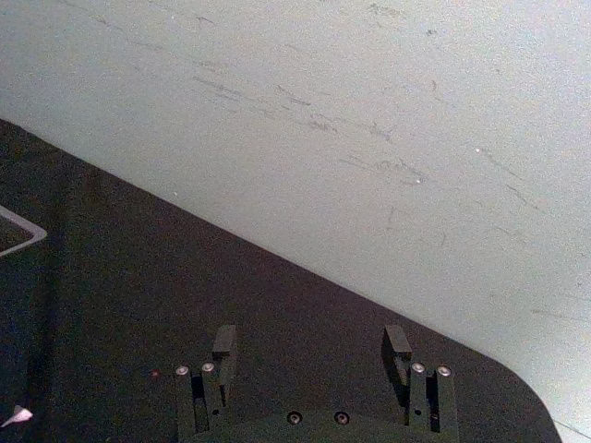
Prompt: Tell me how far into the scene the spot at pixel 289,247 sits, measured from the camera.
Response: About 453 mm from the camera.

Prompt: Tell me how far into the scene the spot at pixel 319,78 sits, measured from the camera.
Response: About 374 mm from the camera.

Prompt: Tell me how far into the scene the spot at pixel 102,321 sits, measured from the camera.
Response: About 282 mm from the camera.

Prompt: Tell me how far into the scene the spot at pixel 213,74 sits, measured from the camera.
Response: About 403 mm from the camera.

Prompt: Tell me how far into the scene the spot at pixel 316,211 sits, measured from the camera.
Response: About 427 mm from the camera.

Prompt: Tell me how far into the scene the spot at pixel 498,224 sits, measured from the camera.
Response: About 376 mm from the camera.

